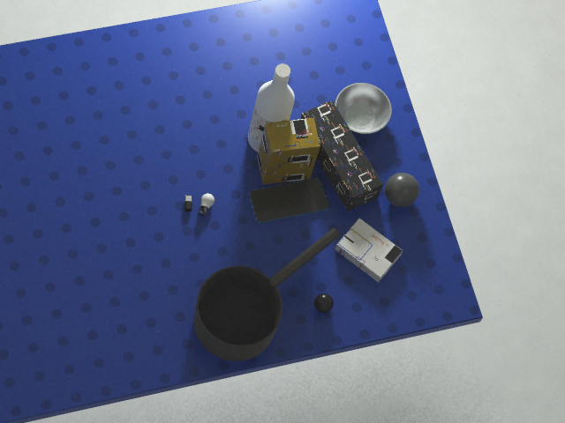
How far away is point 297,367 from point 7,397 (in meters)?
1.174

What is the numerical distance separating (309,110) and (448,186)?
110.7cm

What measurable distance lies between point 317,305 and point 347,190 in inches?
9.94

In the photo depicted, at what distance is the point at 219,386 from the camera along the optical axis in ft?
14.339

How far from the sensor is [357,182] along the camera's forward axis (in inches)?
141.55

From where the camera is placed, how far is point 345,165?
3608 mm

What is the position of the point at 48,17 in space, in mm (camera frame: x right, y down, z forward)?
(-637, -529, 4737)

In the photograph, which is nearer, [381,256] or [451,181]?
[381,256]

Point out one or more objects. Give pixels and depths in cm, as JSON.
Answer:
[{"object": "bottle", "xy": [271, 105], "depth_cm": 349.1}, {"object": "bowl", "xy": [364, 107], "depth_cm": 374.2}]

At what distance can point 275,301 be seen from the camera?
3.480m

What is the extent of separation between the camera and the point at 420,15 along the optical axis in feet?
16.023

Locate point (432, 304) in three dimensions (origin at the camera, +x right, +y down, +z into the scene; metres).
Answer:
(0.307, 0.191, 3.580)

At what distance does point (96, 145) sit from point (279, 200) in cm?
39.8

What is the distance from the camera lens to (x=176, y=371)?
11.333ft

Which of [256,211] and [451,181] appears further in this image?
[451,181]

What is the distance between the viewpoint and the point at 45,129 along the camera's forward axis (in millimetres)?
3633

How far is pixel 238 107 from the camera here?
12.173 feet
